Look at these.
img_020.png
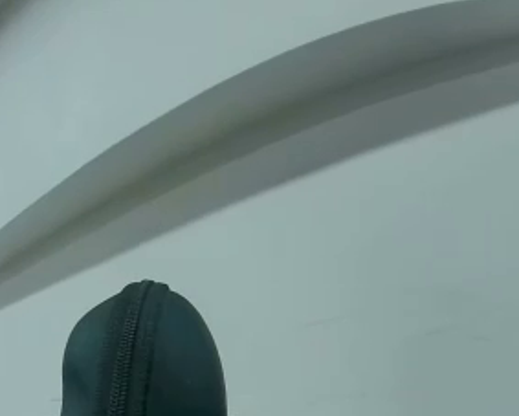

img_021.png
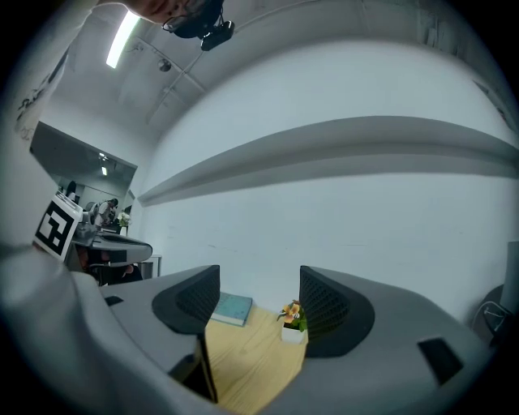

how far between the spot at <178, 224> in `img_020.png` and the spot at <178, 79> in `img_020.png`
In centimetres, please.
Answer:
Roughly 30.4 centimeters.
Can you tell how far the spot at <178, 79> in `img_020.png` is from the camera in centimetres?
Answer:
Roughly 53.7 centimeters.
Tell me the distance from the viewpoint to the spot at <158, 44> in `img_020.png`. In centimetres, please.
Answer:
Roughly 59.0 centimeters.
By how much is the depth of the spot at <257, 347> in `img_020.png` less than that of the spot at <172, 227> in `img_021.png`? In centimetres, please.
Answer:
51.5 centimeters.
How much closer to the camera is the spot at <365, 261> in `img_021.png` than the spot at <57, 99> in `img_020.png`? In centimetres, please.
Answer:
27.9 centimeters.
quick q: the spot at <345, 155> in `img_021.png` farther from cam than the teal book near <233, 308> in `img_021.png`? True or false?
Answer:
True.
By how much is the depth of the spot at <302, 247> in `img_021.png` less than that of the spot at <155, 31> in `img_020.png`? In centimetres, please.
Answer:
14.5 centimeters.
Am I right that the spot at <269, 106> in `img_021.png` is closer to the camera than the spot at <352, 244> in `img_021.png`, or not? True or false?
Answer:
False.
